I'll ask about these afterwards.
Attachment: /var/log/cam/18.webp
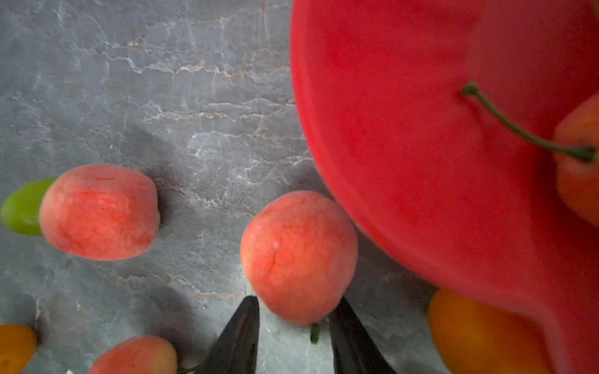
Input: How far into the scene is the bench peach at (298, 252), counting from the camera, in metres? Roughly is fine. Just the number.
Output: 0.06
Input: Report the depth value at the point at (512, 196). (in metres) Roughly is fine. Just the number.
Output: 0.06
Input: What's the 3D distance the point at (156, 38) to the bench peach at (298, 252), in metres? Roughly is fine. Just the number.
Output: 0.13
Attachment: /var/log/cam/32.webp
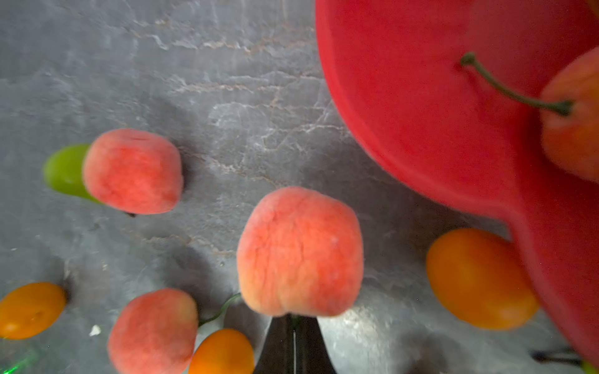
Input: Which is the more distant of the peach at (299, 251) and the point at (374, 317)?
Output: point at (374, 317)
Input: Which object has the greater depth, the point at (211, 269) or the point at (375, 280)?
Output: point at (211, 269)
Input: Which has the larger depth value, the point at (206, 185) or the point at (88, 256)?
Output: point at (88, 256)
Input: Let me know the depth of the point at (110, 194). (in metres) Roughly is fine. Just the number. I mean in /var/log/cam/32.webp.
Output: 0.10
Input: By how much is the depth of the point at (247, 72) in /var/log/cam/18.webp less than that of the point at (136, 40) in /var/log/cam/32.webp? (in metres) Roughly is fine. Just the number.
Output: 0.03
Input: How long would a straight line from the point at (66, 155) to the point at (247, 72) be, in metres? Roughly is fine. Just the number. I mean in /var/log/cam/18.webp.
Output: 0.13
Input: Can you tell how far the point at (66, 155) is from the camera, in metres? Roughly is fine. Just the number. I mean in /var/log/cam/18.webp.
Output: 0.13
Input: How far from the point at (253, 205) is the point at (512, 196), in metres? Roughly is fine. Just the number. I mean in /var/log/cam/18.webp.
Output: 0.10
